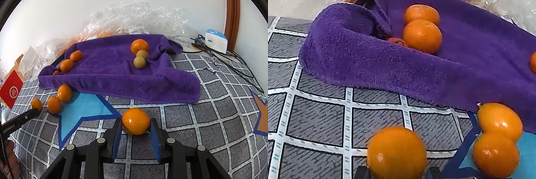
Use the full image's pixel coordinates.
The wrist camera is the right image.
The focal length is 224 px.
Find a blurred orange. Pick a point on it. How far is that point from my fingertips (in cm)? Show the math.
Where the fingertips would meet: at (397, 174), depth ≈ 13.1 cm
Blurred orange: at (396, 156), depth ≈ 11.1 cm
Ahead = object depth - fingertip depth = 11.1 - 13.1 = -2.0 cm
Right of the fingertips ≈ -0.1 cm
Down from the fingertips ≈ -1.5 cm
Distance = sqrt(ahead^2 + right^2 + down^2) = sqrt((-2.0)^2 + (-0.1)^2 + (-1.5)^2) = 2.5 cm
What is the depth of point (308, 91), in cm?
15.2
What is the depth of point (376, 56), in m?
0.155
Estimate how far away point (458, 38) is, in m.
0.269
